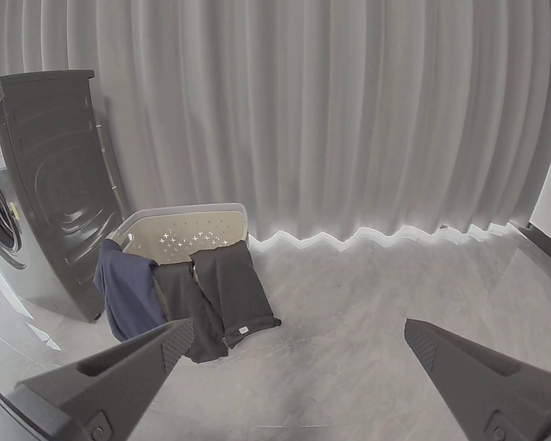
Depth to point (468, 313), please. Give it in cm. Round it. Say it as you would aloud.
sixty-four centimetres
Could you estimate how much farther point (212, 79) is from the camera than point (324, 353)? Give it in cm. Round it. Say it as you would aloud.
thirteen centimetres
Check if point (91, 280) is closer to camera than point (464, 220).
yes
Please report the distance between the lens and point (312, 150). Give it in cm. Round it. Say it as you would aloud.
eighty-eight centimetres
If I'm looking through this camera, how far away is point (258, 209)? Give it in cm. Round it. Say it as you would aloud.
ninety-nine centimetres
